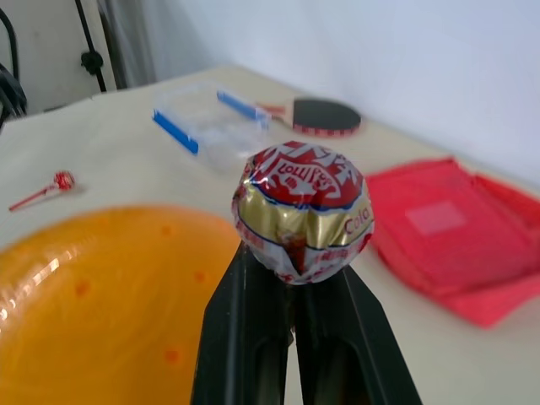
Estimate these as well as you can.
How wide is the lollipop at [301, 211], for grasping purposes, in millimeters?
About 27 mm.
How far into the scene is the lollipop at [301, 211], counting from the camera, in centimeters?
About 6.0 cm.
